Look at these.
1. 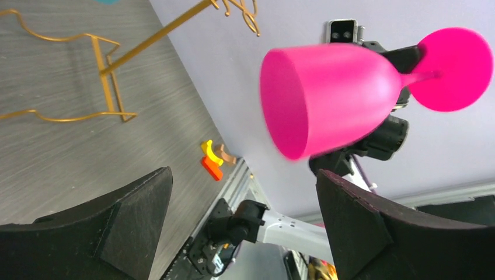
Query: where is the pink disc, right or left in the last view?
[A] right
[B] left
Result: A
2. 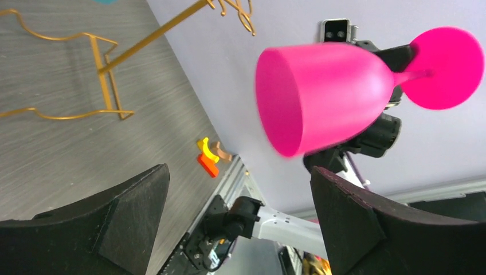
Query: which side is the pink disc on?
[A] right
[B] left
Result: A
